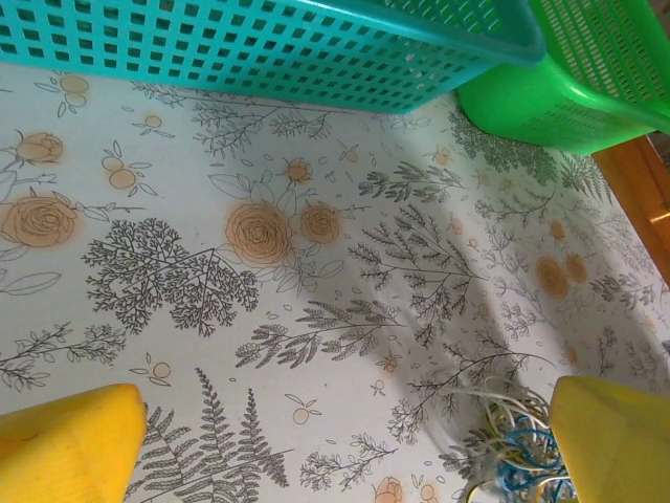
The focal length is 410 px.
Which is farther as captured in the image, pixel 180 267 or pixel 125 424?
pixel 180 267

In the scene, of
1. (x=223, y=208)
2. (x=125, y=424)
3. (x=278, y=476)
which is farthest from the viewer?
(x=223, y=208)

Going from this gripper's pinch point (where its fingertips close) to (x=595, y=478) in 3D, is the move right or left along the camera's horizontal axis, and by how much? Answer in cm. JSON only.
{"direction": "right", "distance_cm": 4.8}

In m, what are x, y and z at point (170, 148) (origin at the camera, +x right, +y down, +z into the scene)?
(-0.097, -0.060, 0.233)

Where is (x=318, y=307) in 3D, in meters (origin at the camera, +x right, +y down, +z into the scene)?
(-0.012, 0.032, 0.240)

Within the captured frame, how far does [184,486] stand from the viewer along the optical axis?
0.584 feet

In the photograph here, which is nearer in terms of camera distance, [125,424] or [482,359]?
[125,424]

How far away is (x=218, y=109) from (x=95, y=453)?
0.22 meters

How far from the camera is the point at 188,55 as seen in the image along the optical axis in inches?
8.41

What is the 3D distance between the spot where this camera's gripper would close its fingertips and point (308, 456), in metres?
0.13

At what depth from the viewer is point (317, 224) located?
10.27 inches

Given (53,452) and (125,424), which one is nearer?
(53,452)

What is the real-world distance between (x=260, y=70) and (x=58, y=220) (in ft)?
0.44

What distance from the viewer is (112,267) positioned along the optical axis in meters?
0.20

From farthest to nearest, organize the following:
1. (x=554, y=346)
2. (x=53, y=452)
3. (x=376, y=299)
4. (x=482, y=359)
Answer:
(x=554, y=346) → (x=482, y=359) → (x=376, y=299) → (x=53, y=452)

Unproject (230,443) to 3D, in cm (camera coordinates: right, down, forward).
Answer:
(-5.1, 9.1, 19.3)

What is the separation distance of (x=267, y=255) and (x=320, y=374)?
0.07 meters

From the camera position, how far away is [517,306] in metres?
0.32

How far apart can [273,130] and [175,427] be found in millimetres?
186

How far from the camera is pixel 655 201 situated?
468 millimetres

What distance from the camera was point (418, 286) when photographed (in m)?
0.28

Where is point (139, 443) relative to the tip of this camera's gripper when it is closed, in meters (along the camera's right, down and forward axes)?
(-0.047, 0.010, -0.001)

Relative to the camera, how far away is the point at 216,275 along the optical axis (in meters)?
0.22

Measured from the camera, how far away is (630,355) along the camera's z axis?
0.36m

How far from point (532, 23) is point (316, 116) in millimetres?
156

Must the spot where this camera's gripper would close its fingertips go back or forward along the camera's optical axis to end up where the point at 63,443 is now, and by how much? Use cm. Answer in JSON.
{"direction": "back", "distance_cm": 2.4}

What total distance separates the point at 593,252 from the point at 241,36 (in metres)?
0.37
